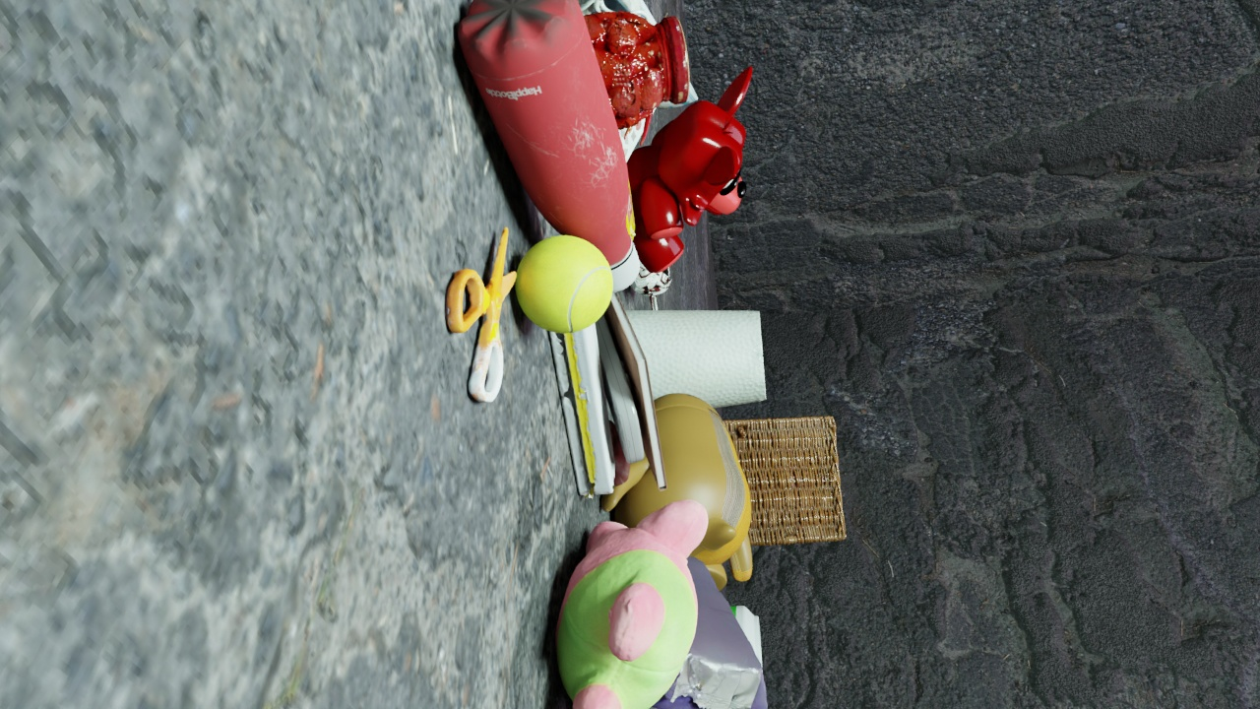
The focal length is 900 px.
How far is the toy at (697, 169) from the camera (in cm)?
96.0
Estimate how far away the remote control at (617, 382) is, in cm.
80.5
